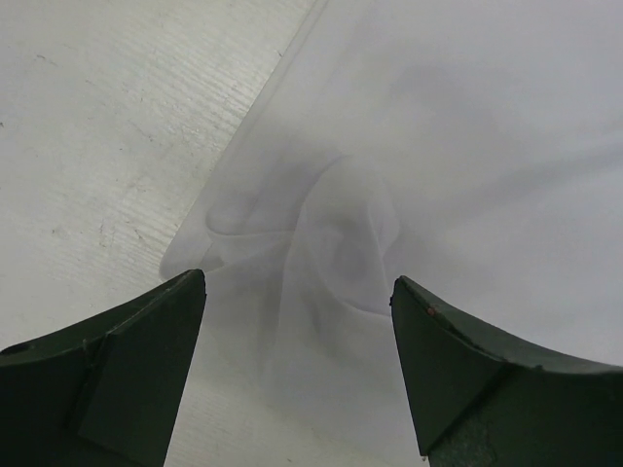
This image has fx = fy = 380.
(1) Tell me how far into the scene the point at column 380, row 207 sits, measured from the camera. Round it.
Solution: about 20 cm
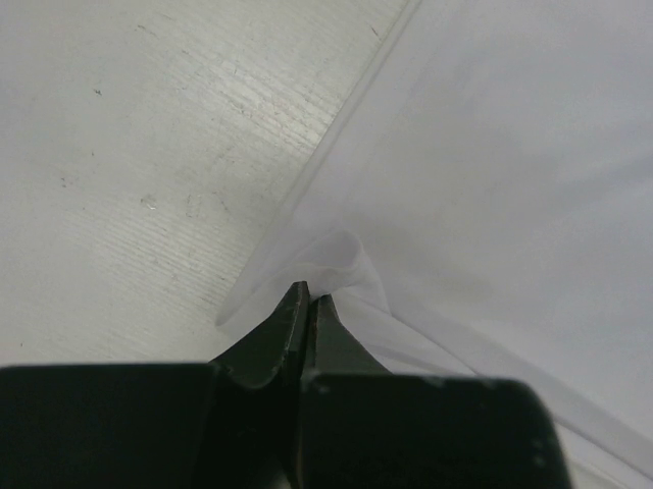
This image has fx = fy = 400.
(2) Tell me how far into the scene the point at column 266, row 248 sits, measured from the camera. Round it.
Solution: about 21 cm
